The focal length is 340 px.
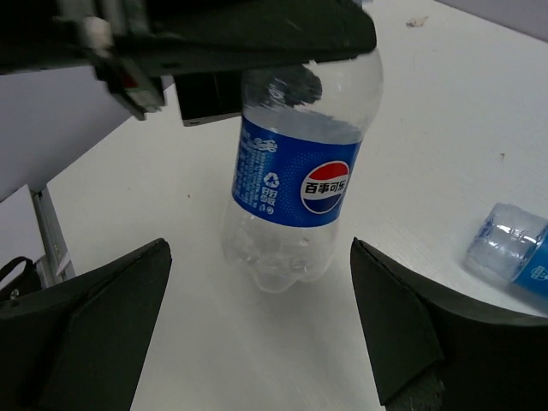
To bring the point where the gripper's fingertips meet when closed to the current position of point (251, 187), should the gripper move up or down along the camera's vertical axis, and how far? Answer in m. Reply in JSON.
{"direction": "up", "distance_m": 0.027}

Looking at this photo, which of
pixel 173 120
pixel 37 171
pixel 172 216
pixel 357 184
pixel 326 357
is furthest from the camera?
pixel 37 171

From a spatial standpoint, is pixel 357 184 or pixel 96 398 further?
pixel 357 184

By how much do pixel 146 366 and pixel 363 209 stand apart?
322 mm

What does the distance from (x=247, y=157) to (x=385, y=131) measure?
0.345m

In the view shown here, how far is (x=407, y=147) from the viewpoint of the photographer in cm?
42.3

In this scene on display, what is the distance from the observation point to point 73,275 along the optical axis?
502 mm

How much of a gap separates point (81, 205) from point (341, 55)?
57.2cm

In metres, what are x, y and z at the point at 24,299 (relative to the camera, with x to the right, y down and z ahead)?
(-0.059, 0.021, 0.079)

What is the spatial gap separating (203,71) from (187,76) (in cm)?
7.2

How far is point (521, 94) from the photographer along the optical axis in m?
0.406

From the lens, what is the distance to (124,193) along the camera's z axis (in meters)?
0.544

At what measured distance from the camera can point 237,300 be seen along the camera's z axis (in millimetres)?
403

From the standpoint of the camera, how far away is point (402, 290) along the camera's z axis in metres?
0.092

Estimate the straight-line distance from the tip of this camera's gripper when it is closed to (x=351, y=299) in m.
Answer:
0.245

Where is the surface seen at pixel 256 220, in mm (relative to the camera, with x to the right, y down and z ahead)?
(-9, 5, 164)

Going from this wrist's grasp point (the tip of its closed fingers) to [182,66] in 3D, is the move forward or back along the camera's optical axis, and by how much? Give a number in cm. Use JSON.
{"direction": "back", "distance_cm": 4.7}

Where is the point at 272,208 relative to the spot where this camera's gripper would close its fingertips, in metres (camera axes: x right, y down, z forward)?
(0.006, -0.018, 0.004)

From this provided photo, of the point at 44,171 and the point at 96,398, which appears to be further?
the point at 44,171

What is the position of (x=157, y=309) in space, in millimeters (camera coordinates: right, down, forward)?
(-48, 40, 136)

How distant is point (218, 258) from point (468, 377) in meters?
0.391

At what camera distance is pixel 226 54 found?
0.328 feet

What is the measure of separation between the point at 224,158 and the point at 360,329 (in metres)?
0.308

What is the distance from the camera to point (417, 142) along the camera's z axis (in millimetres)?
422

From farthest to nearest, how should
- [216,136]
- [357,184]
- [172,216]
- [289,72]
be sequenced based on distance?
[216,136] → [172,216] → [357,184] → [289,72]

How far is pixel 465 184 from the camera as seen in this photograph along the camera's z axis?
380mm

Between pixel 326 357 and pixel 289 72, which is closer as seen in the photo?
pixel 289 72
